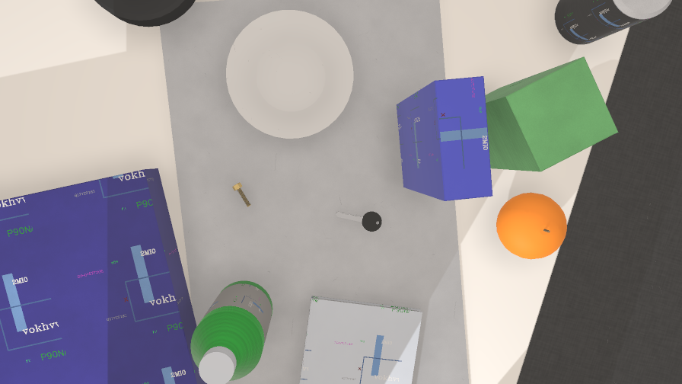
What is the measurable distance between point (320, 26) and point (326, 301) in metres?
0.32

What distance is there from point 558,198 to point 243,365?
415mm

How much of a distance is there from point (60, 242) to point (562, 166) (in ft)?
1.90

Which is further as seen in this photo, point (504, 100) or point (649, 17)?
point (649, 17)

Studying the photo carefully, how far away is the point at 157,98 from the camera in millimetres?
591

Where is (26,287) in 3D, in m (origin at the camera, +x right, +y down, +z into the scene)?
(-0.335, 0.102, 0.545)

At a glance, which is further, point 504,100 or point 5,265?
point 5,265

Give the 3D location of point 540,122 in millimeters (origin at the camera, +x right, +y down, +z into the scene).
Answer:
(163, -57, 420)

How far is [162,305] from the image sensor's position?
0.55 meters

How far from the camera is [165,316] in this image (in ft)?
1.82

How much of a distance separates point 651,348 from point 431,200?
4.198 ft

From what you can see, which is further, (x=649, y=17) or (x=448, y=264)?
(x=448, y=264)

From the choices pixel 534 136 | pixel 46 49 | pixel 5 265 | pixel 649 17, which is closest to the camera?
pixel 534 136

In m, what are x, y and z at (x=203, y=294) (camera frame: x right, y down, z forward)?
(-0.163, 0.121, 0.607)

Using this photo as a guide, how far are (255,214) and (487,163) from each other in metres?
0.29

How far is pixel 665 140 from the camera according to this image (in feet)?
4.80

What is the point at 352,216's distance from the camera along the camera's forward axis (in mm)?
607

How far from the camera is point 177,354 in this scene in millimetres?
558

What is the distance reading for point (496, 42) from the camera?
0.61 metres

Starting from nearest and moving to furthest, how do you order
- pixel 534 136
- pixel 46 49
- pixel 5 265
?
1. pixel 534 136
2. pixel 5 265
3. pixel 46 49

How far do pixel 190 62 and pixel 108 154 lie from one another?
5.62 inches

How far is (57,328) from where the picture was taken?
0.55 meters

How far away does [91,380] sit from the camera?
555 mm
